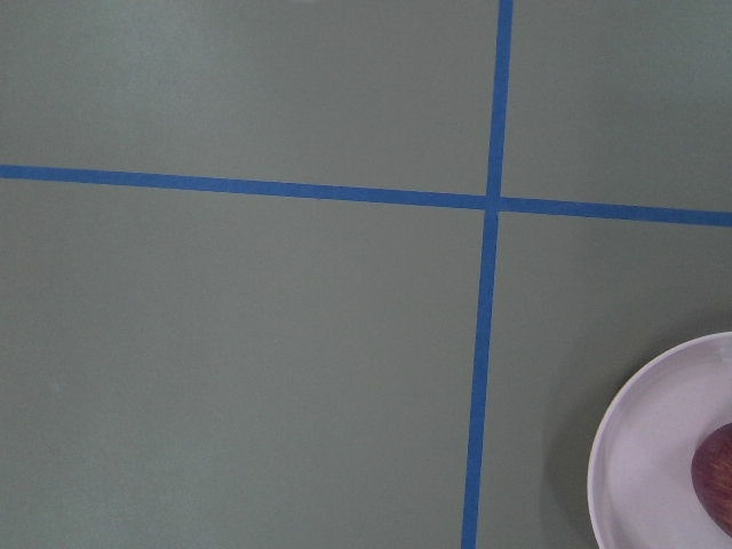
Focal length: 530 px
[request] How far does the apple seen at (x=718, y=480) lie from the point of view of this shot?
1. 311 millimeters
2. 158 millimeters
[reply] 1. 311 millimeters
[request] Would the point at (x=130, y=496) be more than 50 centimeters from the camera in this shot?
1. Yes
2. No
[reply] 2. No
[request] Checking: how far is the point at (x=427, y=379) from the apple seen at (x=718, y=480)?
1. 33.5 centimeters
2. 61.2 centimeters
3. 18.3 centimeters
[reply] 3. 18.3 centimeters
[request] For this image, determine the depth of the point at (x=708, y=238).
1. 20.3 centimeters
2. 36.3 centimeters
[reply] 2. 36.3 centimeters
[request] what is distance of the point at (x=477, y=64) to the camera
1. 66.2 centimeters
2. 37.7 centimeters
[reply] 2. 37.7 centimeters
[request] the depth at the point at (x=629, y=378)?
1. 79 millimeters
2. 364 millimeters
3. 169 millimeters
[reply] 2. 364 millimeters
